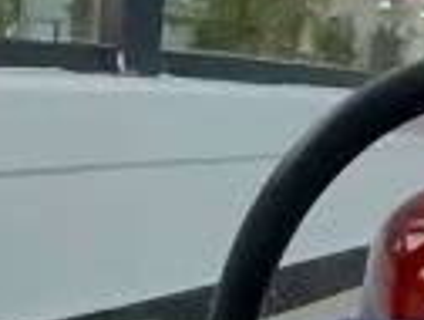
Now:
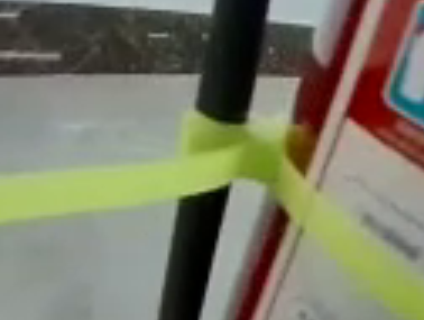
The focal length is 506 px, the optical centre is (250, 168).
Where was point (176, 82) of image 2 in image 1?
out of view
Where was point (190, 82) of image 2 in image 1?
out of view
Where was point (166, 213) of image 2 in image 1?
out of view
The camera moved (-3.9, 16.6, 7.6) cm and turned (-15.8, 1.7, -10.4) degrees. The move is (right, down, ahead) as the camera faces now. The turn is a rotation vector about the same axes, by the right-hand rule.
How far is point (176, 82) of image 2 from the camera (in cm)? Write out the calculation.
In image 1: out of view, so can't triangulate
Estimated depth ≈ 70.3 cm
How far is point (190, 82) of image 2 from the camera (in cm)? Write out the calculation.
In image 1: out of view, so can't triangulate
Estimated depth ≈ 71.7 cm
